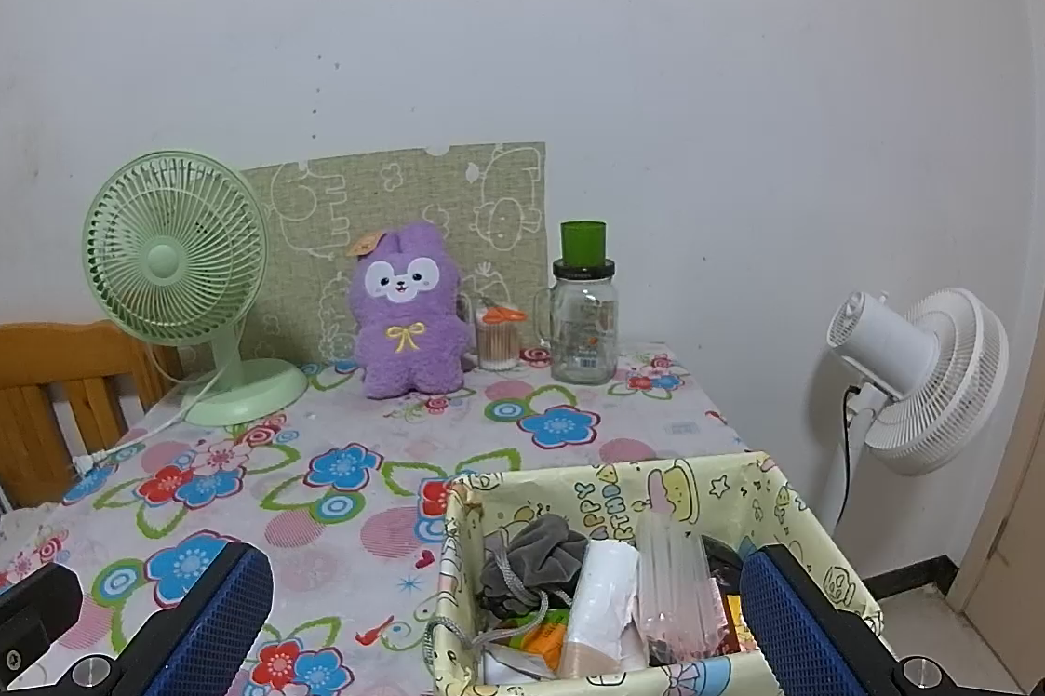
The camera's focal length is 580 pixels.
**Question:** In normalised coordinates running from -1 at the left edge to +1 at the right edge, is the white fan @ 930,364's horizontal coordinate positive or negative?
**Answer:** positive

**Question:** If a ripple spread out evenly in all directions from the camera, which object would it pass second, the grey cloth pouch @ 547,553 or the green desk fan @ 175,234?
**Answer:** the green desk fan

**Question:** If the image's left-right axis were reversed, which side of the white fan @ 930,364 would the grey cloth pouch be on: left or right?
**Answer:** right

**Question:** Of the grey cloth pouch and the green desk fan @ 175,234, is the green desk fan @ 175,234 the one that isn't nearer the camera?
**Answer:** yes

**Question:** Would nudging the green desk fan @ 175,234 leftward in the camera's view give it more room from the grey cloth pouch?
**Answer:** yes

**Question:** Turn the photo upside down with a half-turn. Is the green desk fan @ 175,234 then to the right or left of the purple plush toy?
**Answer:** right

